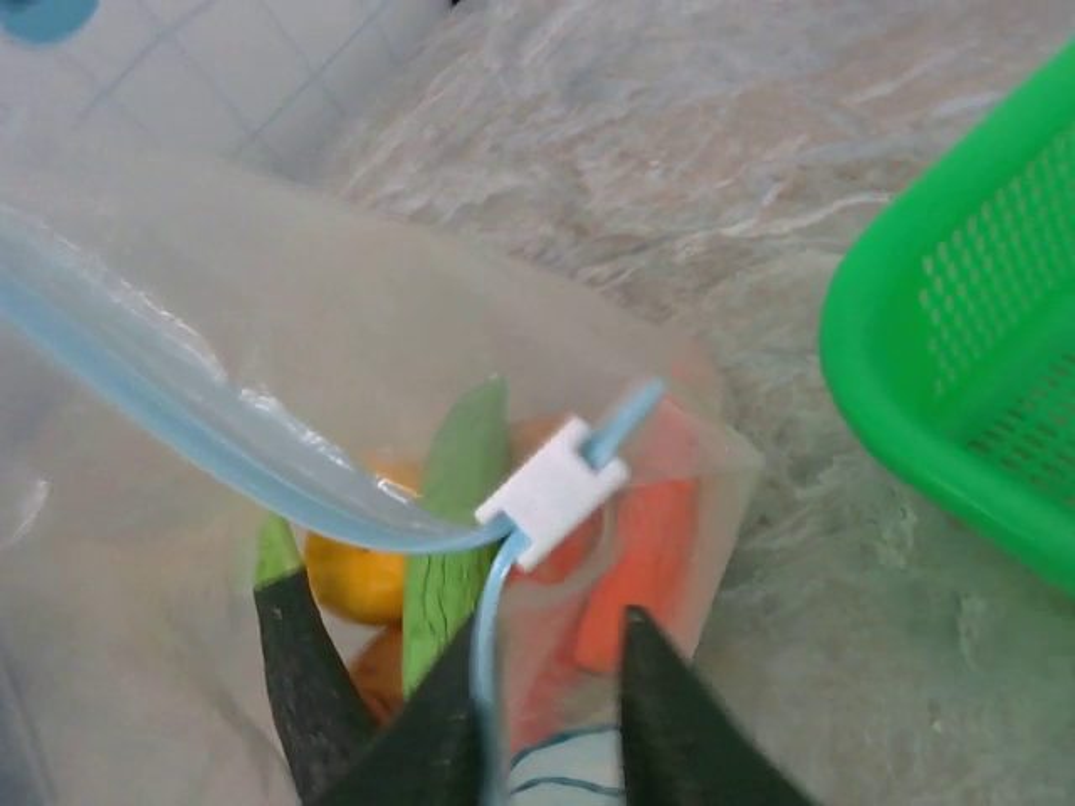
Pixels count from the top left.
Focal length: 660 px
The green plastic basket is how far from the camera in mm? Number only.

239

